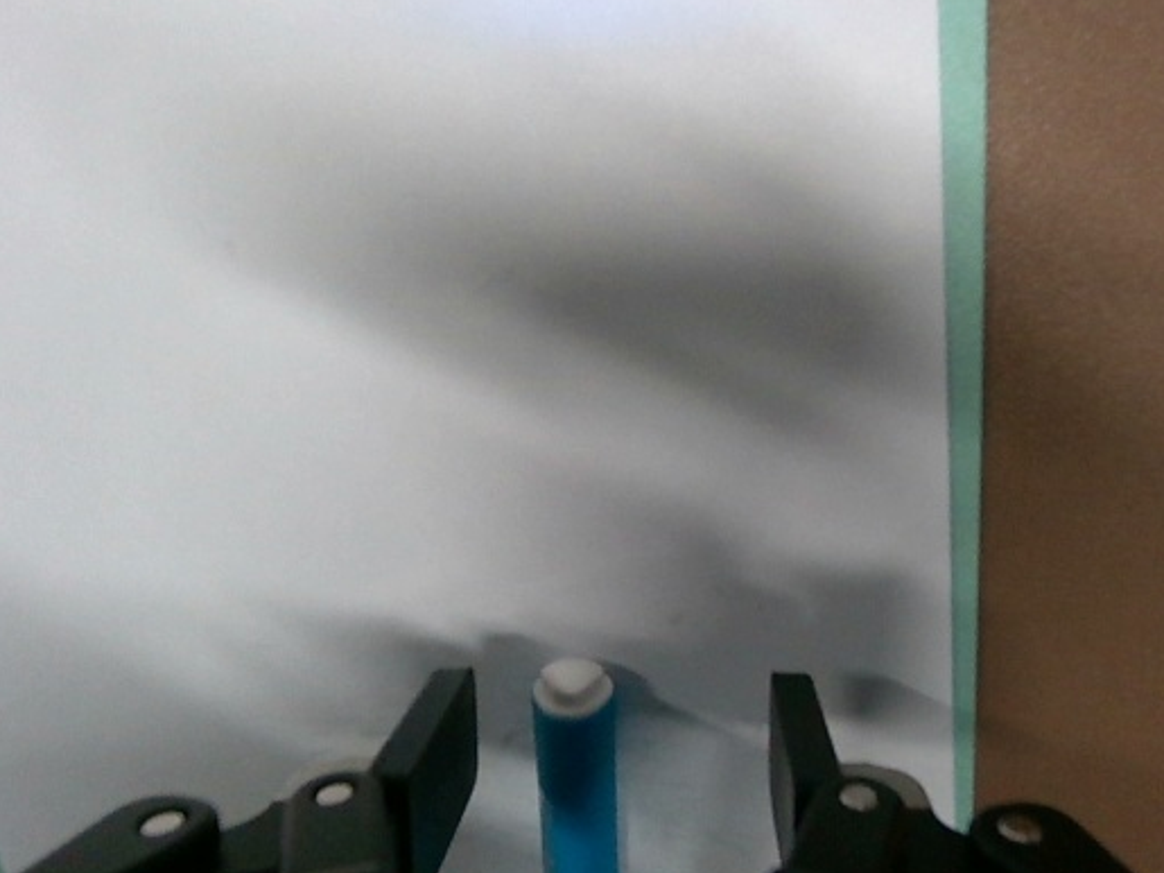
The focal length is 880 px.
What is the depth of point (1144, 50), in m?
0.139
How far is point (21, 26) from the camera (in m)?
0.147
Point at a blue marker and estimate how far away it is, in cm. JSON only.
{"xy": [572, 690], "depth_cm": 16.4}
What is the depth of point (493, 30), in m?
0.142
